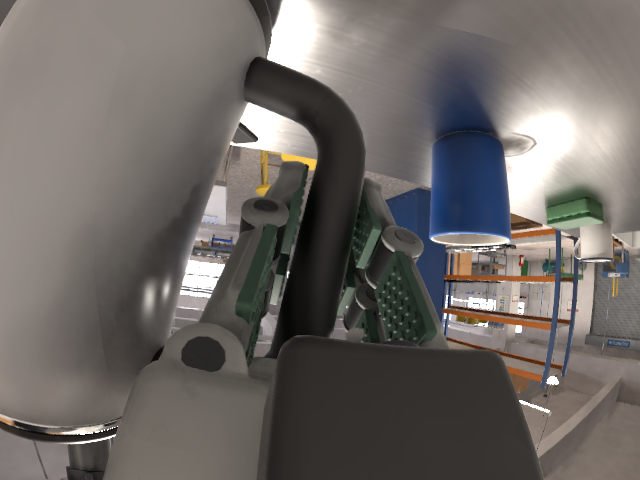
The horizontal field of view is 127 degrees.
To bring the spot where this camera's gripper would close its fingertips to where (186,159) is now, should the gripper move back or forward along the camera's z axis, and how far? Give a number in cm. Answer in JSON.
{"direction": "back", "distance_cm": 4.4}

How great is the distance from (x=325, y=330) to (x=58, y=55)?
13.2cm

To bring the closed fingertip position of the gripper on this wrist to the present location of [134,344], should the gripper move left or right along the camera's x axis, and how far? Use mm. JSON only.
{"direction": "left", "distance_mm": 66}

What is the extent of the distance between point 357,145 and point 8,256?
0.431 feet

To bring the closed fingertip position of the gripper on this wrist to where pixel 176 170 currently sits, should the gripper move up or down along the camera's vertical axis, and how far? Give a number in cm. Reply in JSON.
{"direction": "up", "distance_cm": 2.0}

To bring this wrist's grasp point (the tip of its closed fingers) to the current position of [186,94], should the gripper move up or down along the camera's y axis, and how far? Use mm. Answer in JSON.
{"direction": "up", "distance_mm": 46}

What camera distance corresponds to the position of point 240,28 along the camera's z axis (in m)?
0.093

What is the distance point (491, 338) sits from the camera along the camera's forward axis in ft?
28.799

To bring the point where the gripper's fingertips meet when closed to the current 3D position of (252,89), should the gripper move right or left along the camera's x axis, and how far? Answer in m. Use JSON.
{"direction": "left", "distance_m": 0.031}

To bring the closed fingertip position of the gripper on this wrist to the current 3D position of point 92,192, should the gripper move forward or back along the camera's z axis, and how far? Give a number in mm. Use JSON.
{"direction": "back", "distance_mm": 74}

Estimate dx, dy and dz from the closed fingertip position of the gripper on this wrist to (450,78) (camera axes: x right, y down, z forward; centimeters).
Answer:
(8.9, -10.7, 2.6)

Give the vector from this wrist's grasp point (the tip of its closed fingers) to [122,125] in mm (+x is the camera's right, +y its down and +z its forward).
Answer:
(-58, -30, -71)

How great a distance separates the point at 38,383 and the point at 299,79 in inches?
6.05

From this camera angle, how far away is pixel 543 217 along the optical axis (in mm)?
452

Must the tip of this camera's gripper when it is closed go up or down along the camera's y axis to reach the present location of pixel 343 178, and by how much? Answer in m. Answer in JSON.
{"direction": "up", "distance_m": 0.021}

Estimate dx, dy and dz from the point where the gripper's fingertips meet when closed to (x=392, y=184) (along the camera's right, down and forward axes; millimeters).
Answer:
(808, -615, 2963)

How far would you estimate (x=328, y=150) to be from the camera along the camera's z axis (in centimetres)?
11.6

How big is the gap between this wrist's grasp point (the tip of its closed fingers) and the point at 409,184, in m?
3.112

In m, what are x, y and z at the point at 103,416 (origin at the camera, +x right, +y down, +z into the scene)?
(-0.078, 0.064, 0.069)

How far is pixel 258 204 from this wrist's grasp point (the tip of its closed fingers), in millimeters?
50
